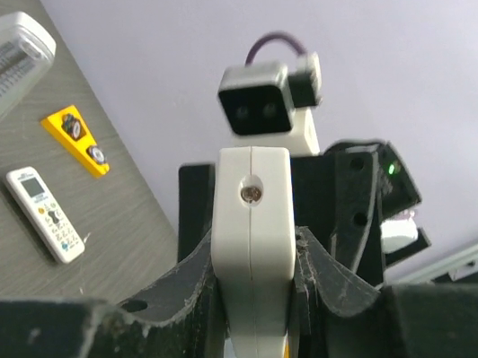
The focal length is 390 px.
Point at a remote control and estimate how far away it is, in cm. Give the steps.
Pixel: (38, 203)
Edge pixels: (15, 170), (74, 258)
Apparent span = sqrt((74 - 15)^2 + (258 - 170)^2) = 106 px
True span: about 13.1 cm
Depth = focal length * true span / apparent span = 390 * 13.1 / 106 = 48.2 cm
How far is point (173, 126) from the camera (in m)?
0.856
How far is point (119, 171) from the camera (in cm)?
76.2
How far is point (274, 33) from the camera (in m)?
0.805
